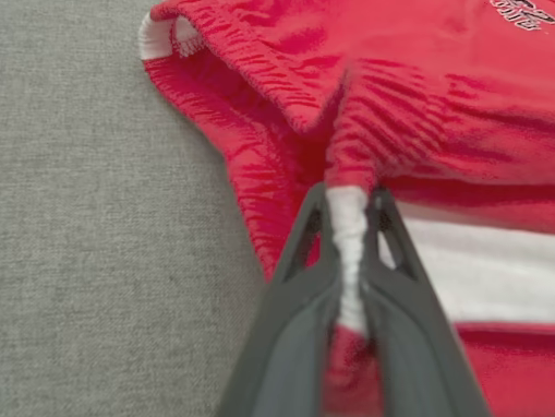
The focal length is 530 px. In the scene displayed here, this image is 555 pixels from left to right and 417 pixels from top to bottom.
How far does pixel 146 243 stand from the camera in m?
0.186

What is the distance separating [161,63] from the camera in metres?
0.226

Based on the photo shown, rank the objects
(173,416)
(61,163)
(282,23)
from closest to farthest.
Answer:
(173,416)
(61,163)
(282,23)

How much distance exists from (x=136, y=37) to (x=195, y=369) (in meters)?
0.153

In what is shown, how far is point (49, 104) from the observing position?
0.215 m

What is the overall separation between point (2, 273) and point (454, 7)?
0.248 metres

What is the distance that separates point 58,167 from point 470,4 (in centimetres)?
23.2

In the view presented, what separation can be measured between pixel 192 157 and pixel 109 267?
0.169ft

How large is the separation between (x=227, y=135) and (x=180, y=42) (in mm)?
51

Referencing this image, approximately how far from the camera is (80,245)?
0.182 metres

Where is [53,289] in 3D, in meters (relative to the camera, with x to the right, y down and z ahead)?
(-0.066, 0.024, 0.173)

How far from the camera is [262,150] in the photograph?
19.2 cm

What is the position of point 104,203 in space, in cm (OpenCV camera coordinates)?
(-5.8, -0.2, 19.2)

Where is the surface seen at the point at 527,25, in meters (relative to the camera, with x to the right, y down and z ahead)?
(0.150, -0.110, 0.297)

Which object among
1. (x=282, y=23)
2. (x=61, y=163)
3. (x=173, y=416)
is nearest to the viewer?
(x=173, y=416)

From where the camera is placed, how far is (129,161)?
20.4 cm

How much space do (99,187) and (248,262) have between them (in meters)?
0.058

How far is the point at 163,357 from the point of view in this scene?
6.57 inches

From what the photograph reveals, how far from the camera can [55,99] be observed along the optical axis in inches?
8.53

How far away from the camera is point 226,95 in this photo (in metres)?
0.211

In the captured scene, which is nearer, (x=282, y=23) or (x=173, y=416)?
(x=173, y=416)

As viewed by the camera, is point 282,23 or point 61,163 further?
point 282,23
